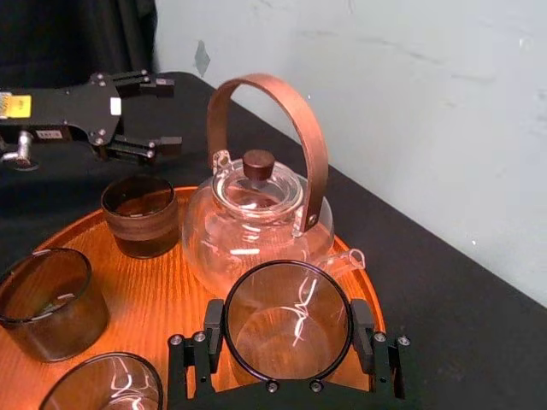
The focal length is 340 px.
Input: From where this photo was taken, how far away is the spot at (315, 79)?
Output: 0.482 m.
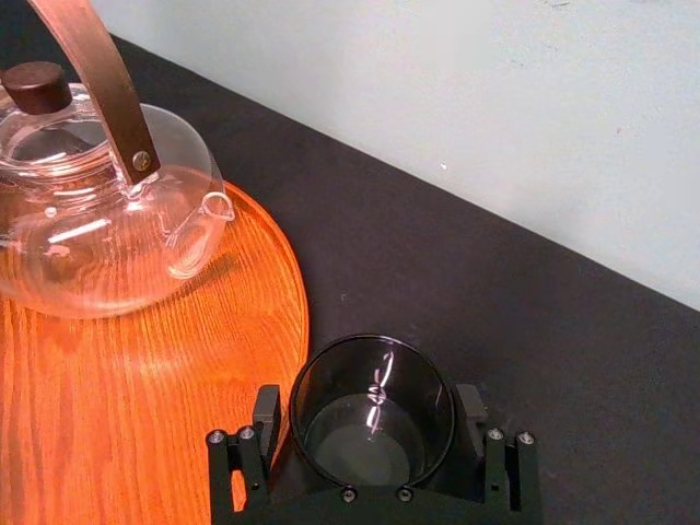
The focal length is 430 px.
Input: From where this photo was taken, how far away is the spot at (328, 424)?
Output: 0.204 m.
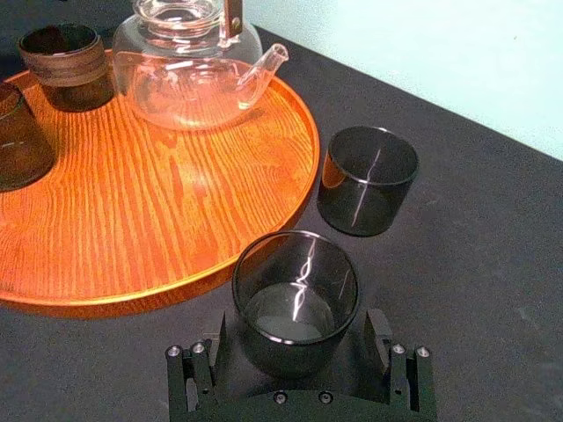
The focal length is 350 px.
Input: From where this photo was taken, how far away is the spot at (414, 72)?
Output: 0.406 m.
